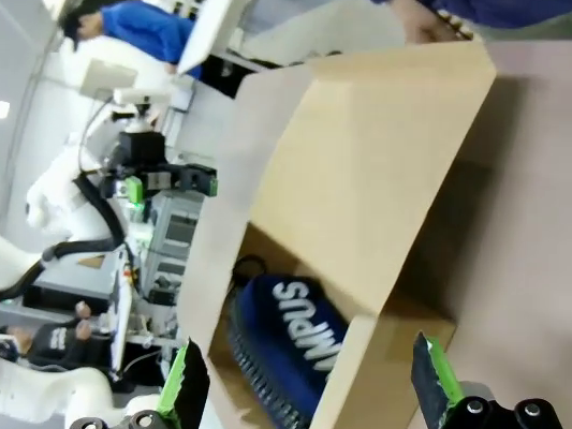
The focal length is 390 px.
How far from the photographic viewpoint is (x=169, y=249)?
2.132 metres

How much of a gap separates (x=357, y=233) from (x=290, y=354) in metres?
0.121

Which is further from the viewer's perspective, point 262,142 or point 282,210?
point 262,142

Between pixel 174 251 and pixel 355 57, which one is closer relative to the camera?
pixel 355 57

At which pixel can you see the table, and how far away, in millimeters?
(559,235), 213 millimeters

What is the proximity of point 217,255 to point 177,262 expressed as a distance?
150.8 centimetres

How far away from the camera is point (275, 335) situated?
336 mm

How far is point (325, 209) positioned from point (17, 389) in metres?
0.799

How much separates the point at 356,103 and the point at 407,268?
0.500ft

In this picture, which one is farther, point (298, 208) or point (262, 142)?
point (262, 142)

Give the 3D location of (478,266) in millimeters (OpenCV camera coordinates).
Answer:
(143, 38, 266)

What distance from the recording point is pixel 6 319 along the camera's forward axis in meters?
3.975

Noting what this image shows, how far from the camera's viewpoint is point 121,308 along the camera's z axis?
2262 millimetres

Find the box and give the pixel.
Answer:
(378, 171)

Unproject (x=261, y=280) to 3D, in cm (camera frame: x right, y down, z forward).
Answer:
(-2.6, 6.9, 40.4)

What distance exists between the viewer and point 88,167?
1.648 ft

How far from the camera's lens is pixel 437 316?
26.8 centimetres

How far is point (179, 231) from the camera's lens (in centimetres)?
220.1

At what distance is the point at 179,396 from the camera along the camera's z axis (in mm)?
121
